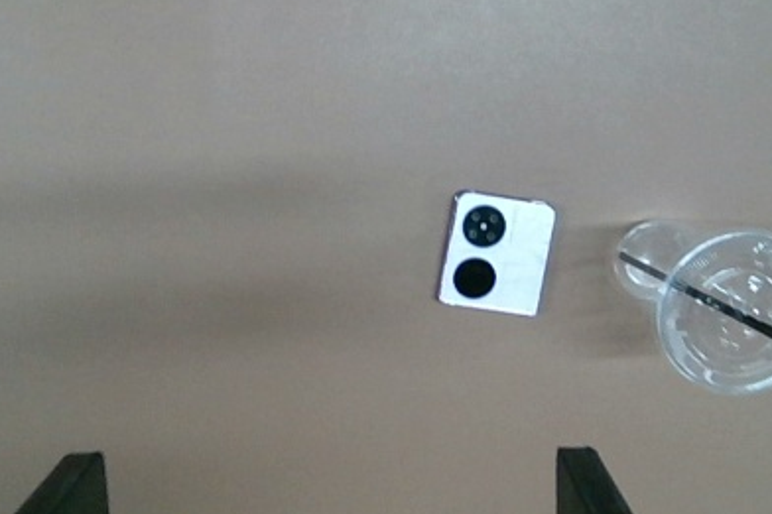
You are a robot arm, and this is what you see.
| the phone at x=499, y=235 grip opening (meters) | 0.075 |
